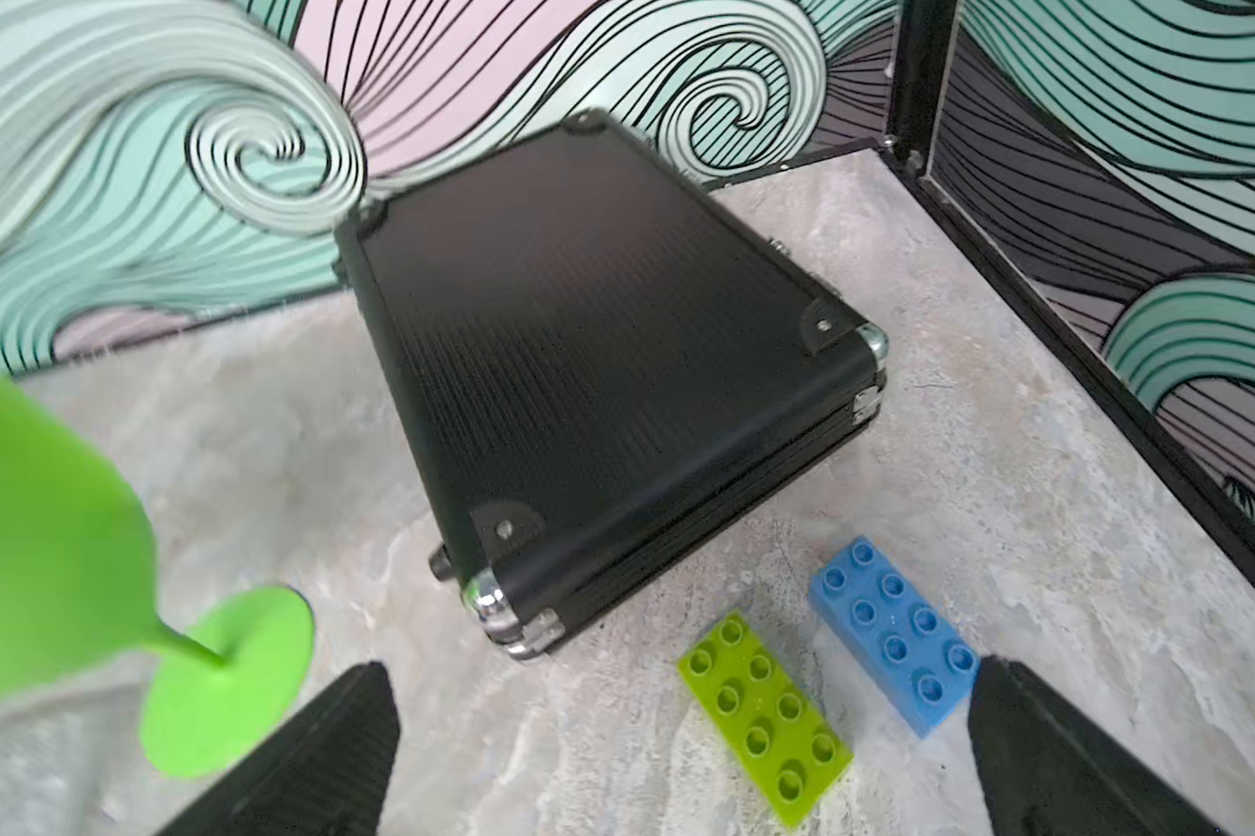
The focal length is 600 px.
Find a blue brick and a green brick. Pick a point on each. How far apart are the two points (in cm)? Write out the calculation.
Blue brick: pixel (892, 635), depth ~ 23.6 cm
Green brick: pixel (768, 721), depth ~ 22.2 cm
Gap across the image ~ 5.6 cm
Depth gap = 23.6 - 22.2 = 1.4 cm
Distance = sqrt(gap across the image**2 + depth gap**2) = sqrt(5.6**2 + 1.4**2) = 5.8 cm
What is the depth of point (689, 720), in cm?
23.9
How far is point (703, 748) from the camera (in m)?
0.233
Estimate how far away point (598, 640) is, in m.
0.263
